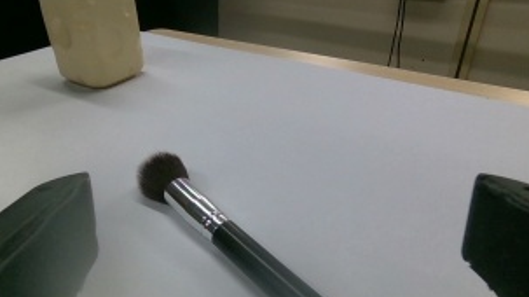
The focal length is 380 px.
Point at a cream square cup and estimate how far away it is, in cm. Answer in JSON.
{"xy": [88, 6], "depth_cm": 38.2}
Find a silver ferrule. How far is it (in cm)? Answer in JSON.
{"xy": [189, 201], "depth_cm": 23.0}
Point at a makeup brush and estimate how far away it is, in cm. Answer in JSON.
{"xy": [166, 187], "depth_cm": 24.3}
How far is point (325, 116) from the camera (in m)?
0.357
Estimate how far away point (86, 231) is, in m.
0.082
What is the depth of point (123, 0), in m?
0.407
